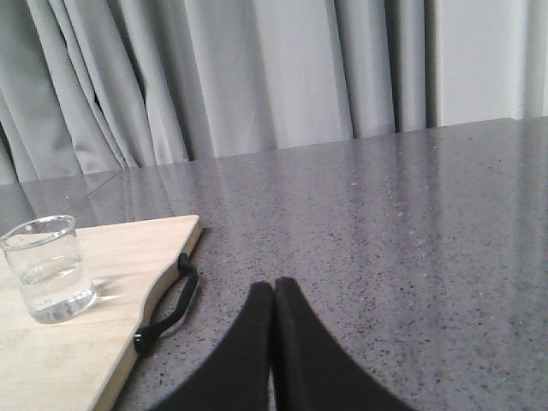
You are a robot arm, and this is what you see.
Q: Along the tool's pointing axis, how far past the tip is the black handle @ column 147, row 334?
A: About 12.2 centimeters.
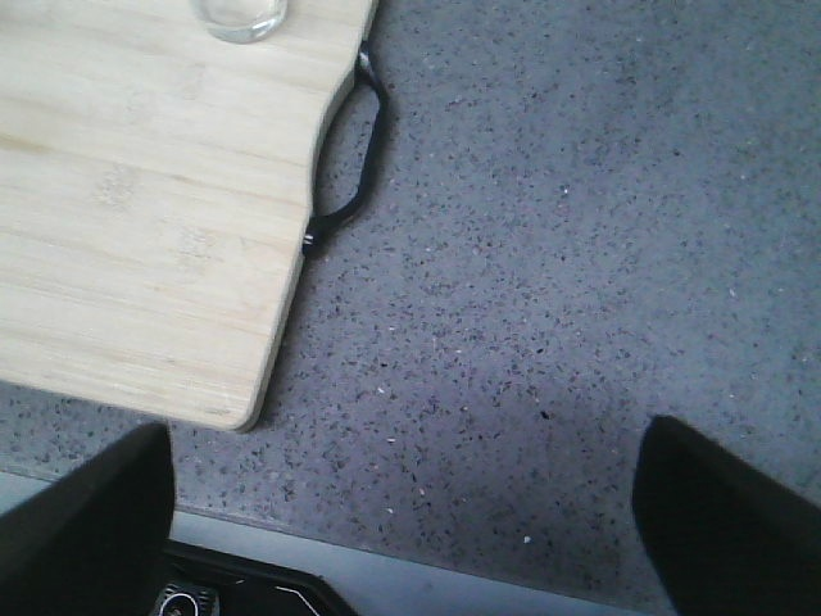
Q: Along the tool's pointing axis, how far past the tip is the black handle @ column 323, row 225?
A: About 17.5 centimeters.
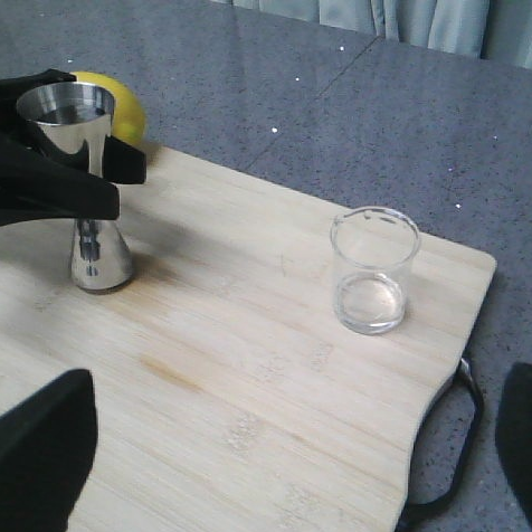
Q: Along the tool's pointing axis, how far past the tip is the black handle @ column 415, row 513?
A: About 9.7 centimeters.
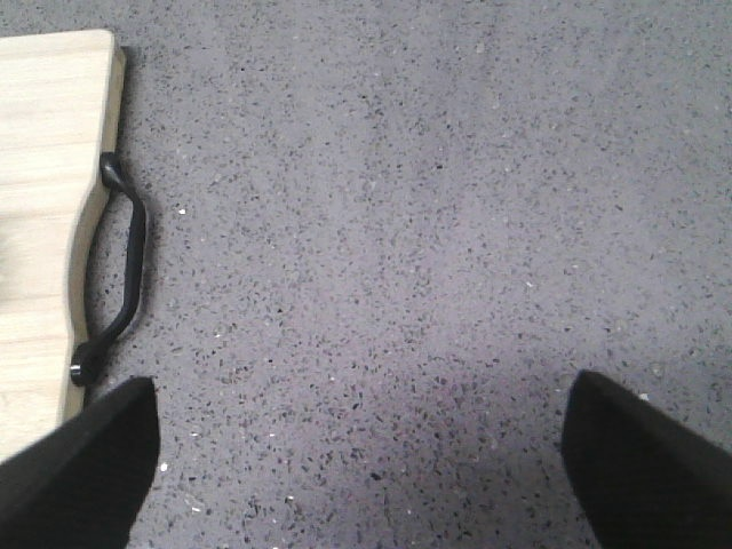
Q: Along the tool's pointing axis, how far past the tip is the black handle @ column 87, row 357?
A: About 10.7 centimeters.
